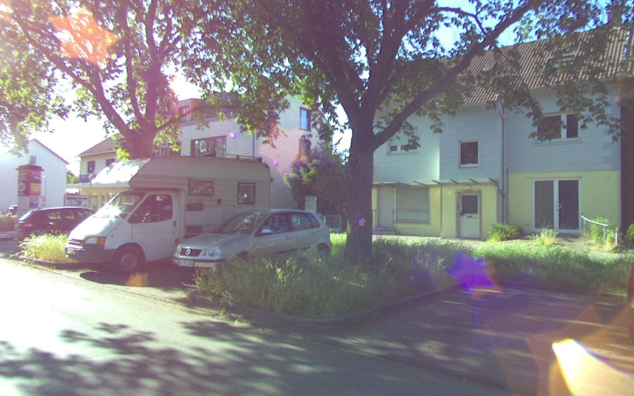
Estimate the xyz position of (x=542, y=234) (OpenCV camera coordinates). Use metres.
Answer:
(9.62, 1.53, 19.59)

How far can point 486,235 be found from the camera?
2070 cm

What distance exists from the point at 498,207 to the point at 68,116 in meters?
17.3

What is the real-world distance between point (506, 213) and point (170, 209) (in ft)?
50.1

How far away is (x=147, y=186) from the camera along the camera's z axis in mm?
10480

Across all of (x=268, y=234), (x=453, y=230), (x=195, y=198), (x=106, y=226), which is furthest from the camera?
(x=453, y=230)

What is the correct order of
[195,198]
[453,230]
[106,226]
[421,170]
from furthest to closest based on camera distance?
[421,170], [453,230], [195,198], [106,226]

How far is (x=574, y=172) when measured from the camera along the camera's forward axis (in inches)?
753

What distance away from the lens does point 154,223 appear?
1081 cm

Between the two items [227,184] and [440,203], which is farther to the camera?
[440,203]

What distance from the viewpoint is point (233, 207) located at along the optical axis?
12.3m

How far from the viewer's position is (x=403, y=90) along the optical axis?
1186 cm

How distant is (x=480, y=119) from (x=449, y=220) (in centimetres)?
472

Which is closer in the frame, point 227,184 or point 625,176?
point 227,184

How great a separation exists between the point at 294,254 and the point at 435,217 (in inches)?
619

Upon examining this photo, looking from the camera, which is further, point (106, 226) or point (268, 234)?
point (106, 226)

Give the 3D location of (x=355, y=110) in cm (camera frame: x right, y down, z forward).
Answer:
(76, -167, 901)

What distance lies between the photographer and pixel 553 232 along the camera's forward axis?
1961 cm

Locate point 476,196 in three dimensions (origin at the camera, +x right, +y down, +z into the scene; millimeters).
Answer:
(7402, -69, 21204)

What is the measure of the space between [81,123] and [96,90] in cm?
114

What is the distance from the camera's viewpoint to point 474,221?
21253 millimetres

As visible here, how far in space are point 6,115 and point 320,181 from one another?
17774 mm

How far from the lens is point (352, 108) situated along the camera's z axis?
9023 millimetres
